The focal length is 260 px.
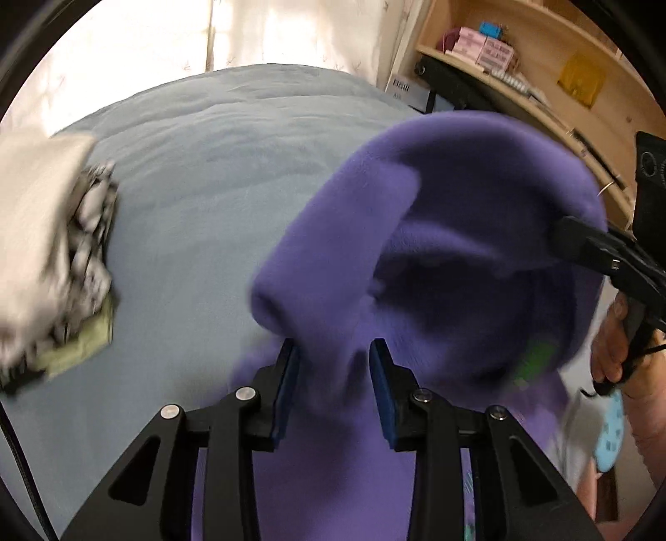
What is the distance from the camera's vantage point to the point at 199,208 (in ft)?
0.97

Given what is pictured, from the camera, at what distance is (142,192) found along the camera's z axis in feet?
0.95

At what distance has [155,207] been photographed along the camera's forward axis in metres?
0.28

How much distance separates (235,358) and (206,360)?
28 millimetres

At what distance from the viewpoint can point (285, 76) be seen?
25.23 inches

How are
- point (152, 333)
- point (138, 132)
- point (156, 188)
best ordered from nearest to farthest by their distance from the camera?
point (152, 333) → point (156, 188) → point (138, 132)

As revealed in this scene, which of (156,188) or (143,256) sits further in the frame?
(156,188)

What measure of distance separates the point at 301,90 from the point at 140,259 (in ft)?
2.12

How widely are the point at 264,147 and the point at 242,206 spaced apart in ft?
0.51

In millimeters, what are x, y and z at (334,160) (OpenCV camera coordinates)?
(4, -213, 414)

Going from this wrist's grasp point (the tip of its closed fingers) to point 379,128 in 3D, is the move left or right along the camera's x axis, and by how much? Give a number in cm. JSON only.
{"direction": "right", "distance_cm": 11.5}

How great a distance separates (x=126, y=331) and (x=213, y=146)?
333mm

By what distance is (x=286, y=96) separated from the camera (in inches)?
21.46

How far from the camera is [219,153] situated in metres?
0.36

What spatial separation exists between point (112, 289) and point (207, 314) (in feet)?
0.44

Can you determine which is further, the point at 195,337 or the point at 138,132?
the point at 138,132

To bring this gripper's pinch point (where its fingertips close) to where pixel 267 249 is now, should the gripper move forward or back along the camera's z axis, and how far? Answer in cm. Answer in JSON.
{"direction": "forward", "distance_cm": 15.6}

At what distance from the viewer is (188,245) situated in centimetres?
26.7

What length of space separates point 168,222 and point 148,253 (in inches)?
2.02

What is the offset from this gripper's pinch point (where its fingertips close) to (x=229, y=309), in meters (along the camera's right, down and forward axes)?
(-0.103, -0.007, 0.109)

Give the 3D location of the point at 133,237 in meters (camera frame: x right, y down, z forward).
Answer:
(-0.257, -0.057, 0.254)

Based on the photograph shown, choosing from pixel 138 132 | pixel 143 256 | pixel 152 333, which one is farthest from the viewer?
pixel 138 132

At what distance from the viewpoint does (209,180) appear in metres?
0.33

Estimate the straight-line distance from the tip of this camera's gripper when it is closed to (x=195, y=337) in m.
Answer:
0.16

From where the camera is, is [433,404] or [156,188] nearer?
[433,404]

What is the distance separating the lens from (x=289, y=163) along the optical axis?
38.1cm

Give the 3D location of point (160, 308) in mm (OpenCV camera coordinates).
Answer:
(-181, 29, 224)
